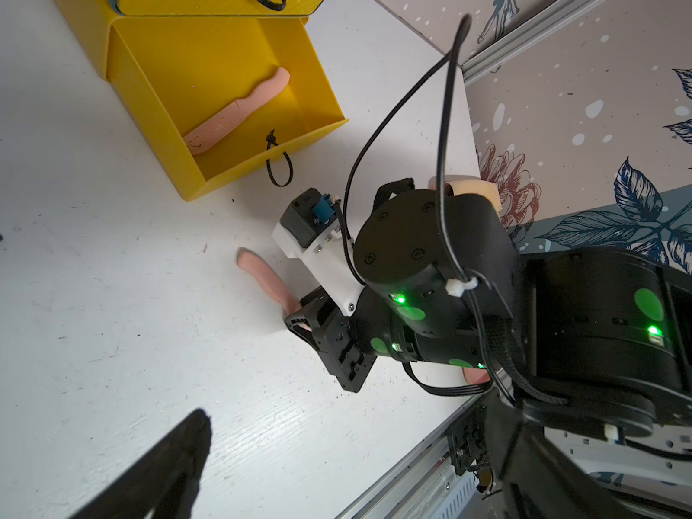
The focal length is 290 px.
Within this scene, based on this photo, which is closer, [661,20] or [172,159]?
[172,159]

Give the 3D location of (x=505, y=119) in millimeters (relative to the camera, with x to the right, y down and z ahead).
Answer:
(426, -351, 765)

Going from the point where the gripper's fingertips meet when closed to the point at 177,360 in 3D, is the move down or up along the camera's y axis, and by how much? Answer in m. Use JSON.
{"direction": "down", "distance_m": 0.030}

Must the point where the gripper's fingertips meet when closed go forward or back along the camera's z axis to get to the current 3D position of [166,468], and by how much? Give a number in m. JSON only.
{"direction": "back", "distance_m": 0.023}

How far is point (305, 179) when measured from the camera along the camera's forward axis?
364 mm

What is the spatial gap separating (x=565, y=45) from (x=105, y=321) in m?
0.961

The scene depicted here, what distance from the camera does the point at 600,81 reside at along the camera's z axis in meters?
0.618

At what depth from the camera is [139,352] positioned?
232 millimetres

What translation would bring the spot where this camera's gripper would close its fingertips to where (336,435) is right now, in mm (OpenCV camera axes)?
(-12, 142, 246)

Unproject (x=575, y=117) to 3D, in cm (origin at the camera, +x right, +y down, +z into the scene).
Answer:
(52.7, -30.4, 65.4)

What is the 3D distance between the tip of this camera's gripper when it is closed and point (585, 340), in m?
0.125

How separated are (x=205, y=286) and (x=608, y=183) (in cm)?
80.6

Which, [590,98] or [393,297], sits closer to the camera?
[393,297]

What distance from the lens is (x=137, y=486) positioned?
65mm

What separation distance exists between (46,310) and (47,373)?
39mm

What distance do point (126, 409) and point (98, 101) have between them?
228 mm

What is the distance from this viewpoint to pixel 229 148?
30.0 centimetres

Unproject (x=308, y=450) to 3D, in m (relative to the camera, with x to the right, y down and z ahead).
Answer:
(-0.040, 0.191, 0.316)

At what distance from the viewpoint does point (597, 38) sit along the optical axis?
0.615 meters

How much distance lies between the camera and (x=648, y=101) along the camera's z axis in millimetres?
567

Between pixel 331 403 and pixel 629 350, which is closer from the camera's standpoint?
pixel 629 350

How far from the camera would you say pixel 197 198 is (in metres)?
0.275

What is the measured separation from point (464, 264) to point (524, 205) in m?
0.753

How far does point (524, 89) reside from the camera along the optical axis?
725 millimetres

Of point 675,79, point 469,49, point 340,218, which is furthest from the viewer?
point 469,49

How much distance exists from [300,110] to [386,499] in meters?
0.476

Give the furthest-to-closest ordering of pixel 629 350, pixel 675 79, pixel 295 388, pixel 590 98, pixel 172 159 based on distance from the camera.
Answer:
pixel 590 98
pixel 675 79
pixel 295 388
pixel 172 159
pixel 629 350
